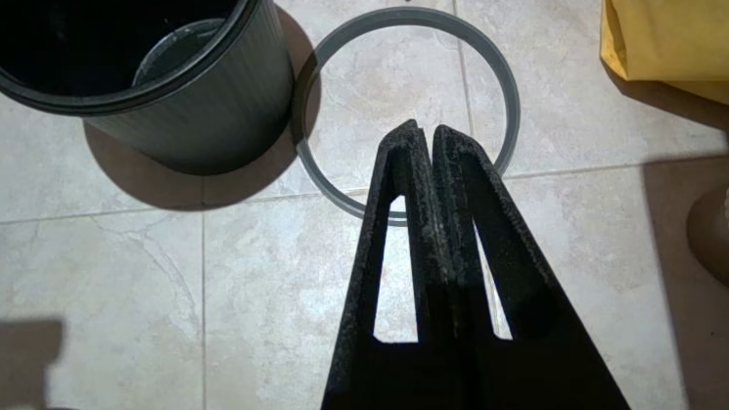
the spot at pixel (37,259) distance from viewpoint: 708 millimetres
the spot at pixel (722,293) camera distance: 644 millimetres
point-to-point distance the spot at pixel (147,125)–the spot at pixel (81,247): 261 millimetres
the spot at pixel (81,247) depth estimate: 707 millimetres
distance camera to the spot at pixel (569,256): 664 millimetres
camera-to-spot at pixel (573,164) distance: 685 millimetres
